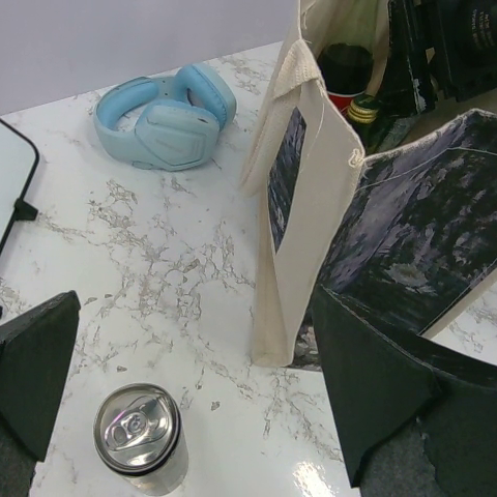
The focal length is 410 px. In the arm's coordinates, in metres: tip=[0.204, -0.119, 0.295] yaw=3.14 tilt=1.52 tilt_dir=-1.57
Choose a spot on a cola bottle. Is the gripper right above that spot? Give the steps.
Cola bottle: at (345, 61)
Going straight down, the gripper lands at: (193, 453)
Offset right in the image ≈ 0.150 m
Offset up in the image ≈ 0.320 m
Image right, in the arm's axes = (cos(yaw), sin(yaw)) = (cos(3.14), sin(3.14)) = (-1.000, 0.002)
Image up, in the arm's axes = (-sin(yaw), cos(yaw)) = (-0.002, -1.000)
Move = offset right * image right + offset up * image up = 0.150 * (-1.000, 0.002) + 0.320 * (-0.002, -1.000) = (-0.151, -0.320) m
Goal = tip + move = (0.204, -0.119) + (-0.151, -0.320) = (0.053, -0.439) m
Length of the move = sqrt((-0.151)^2 + (-0.320)^2) = 0.354 m
Lined up (within 0.02 m)? 0.354 >= 0.02, so no
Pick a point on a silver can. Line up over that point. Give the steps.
Silver can: at (138, 430)
Going straight down, the gripper lands at: (193, 453)
Offset right in the image ≈ -0.035 m
Offset up in the image ≈ -0.012 m, ignoring height (the point only appears above the landing spot because of the viewpoint)
Image right, in the arm's axes = (cos(yaw), sin(yaw)) = (cos(3.14), sin(3.14)) = (-1.000, 0.002)
Image up, in the arm's axes = (-sin(yaw), cos(yaw)) = (-0.002, -1.000)
Move = offset right * image right + offset up * image up = -0.035 * (-1.000, 0.002) + (-0.012) * (-0.002, -1.000) = (0.035, 0.012) m
Goal = tip + move = (0.204, -0.119) + (0.035, 0.012) = (0.239, -0.107) m
Length of the move = sqrt(0.035^2 + 0.012^2) = 0.037 m
Already lined up (within 0.02 m)? 0.037 >= 0.02, so no
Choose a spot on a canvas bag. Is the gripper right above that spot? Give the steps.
Canvas bag: at (315, 196)
Going straight down, the gripper lands at: (193, 453)
Offset right in the image ≈ 0.070 m
Offset up in the image ≈ 0.091 m
Image right, in the arm's axes = (cos(yaw), sin(yaw)) = (cos(3.14), sin(3.14)) = (-1.000, 0.002)
Image up, in the arm's axes = (-sin(yaw), cos(yaw)) = (-0.002, -1.000)
Move = offset right * image right + offset up * image up = 0.070 * (-1.000, 0.002) + 0.091 * (-0.002, -1.000) = (-0.070, -0.091) m
Goal = tip + move = (0.204, -0.119) + (-0.070, -0.091) = (0.134, -0.210) m
Length of the move = sqrt((-0.070)^2 + (-0.091)^2) = 0.115 m
Lined up (within 0.02 m)? 0.115 >= 0.02, so no
